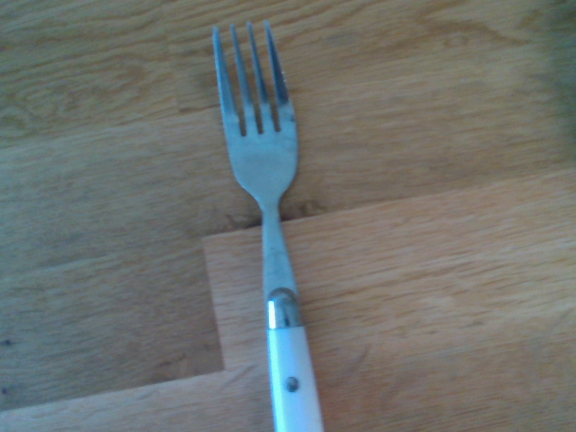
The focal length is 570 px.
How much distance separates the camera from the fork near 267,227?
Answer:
21.7 centimetres
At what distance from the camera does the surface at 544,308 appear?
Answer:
21.0 centimetres
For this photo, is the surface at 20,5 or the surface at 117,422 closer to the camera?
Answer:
the surface at 117,422
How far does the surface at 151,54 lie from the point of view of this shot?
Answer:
23.9 centimetres
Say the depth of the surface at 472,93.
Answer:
22.5 centimetres
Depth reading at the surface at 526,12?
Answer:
22.8 centimetres
